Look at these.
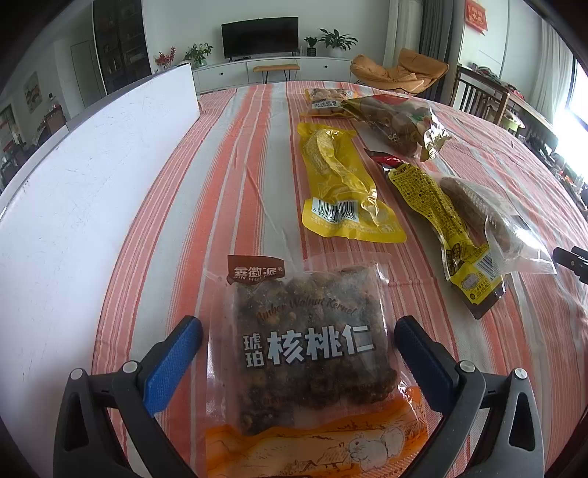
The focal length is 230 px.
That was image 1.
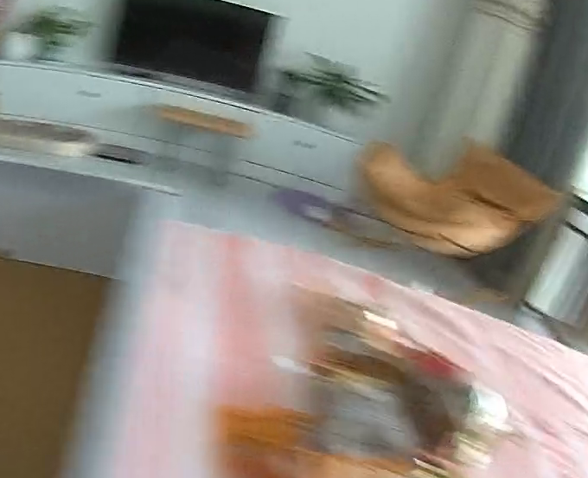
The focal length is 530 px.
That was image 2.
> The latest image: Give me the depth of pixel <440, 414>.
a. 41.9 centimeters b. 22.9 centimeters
a.
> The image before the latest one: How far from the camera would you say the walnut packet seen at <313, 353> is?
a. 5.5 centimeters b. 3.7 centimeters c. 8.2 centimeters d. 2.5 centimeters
c.
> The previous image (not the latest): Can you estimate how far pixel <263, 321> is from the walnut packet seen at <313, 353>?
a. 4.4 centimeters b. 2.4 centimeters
b.
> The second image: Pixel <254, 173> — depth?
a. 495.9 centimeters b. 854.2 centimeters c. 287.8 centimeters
c.
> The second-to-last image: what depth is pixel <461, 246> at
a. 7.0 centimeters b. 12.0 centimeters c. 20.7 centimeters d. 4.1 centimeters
b.
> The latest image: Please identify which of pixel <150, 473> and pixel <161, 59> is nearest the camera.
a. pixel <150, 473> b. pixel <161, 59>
a.
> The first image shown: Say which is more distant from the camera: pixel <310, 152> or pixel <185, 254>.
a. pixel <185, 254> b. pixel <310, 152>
b.
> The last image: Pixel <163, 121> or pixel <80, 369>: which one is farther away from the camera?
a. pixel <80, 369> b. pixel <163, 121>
b.
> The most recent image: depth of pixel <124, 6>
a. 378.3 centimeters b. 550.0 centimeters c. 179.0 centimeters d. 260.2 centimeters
d.
